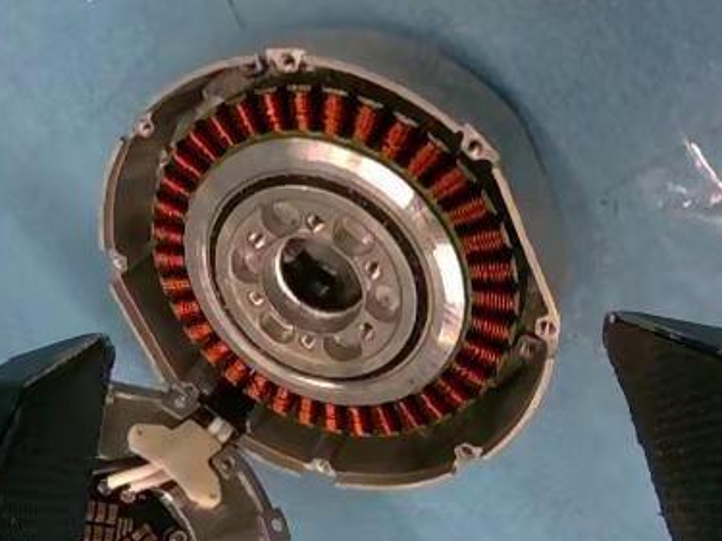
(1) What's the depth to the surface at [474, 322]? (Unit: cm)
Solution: 14.0 cm
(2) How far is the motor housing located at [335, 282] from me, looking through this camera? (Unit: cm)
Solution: 14.7 cm
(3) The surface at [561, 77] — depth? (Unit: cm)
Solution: 14.1 cm
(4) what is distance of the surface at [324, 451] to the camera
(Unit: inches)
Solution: 6.5 in
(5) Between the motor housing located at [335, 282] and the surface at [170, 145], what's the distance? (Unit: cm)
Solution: 4.3 cm
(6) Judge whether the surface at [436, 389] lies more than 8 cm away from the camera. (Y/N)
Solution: Y
